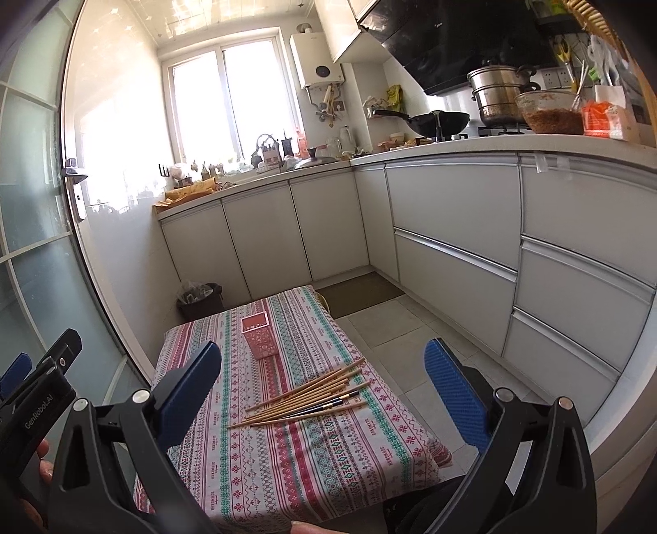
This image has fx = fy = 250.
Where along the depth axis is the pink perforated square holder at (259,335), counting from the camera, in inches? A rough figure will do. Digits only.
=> 25
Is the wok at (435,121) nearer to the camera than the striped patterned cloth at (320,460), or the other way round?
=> striped patterned cloth
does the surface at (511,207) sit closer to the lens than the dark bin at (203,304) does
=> yes
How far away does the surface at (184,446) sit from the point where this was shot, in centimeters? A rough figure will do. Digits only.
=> 38
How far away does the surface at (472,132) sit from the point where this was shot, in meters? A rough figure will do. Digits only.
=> 1.01
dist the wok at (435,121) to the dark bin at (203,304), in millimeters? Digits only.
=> 1378
